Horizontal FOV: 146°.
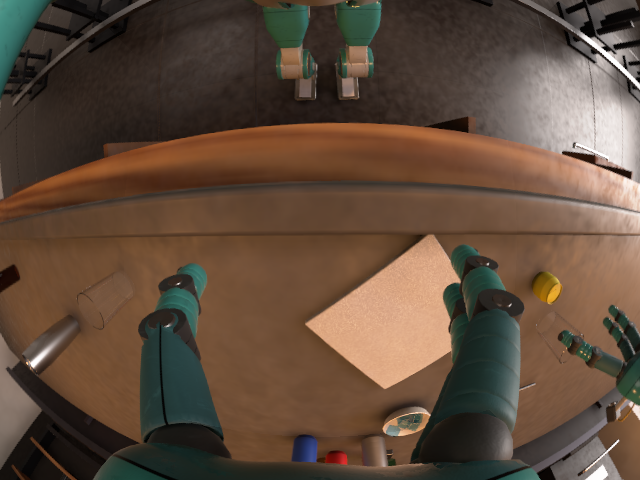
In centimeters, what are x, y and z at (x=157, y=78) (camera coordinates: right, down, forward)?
(-93.6, -93.0, 101.7)

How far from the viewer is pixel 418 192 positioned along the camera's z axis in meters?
0.258

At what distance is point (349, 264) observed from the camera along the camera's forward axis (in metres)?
0.328

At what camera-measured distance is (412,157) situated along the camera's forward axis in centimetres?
36.2

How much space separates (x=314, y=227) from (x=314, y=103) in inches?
40.26

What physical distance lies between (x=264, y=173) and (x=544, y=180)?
541mm

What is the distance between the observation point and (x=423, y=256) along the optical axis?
1.016 ft

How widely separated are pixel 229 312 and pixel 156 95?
141.2cm

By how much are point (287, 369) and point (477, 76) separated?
1.534m

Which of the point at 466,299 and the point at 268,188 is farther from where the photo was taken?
the point at 268,188

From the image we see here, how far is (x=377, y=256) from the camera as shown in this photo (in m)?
0.323

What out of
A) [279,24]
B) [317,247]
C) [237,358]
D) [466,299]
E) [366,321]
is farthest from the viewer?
[279,24]

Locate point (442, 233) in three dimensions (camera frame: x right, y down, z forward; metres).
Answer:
(0.146, -0.008, 0.275)

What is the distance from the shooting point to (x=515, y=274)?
324 millimetres

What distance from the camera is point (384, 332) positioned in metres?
0.353

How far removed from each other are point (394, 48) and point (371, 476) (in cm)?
140.0

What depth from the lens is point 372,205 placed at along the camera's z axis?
0.871ft

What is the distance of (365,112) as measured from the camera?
3.543 feet

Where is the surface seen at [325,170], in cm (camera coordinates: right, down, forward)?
(0.8, -10.7, 37.6)

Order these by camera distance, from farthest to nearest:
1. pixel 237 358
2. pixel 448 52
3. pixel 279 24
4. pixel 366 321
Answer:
pixel 448 52 → pixel 279 24 → pixel 237 358 → pixel 366 321

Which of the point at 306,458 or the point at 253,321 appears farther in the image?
the point at 306,458

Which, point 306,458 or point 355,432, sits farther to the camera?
point 355,432

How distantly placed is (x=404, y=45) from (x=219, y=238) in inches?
50.43
